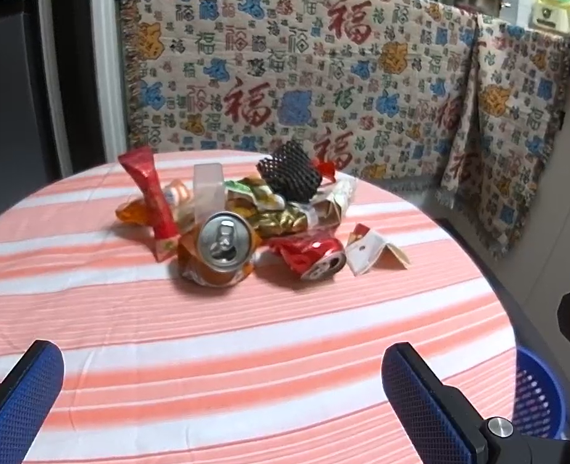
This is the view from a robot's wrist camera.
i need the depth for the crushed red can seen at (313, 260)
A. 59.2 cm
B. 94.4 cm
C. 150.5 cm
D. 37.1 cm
D
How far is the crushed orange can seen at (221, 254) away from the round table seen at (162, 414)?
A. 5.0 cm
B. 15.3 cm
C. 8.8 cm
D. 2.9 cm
B
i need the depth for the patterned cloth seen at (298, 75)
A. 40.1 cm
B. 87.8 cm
B
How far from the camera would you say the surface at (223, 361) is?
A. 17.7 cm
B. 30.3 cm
B
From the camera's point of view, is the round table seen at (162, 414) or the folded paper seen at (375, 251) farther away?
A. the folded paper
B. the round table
A
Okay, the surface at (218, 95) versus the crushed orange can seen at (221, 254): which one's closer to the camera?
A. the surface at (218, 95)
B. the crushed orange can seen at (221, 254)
B
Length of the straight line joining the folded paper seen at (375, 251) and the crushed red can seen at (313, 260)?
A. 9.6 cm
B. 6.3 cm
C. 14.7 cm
A
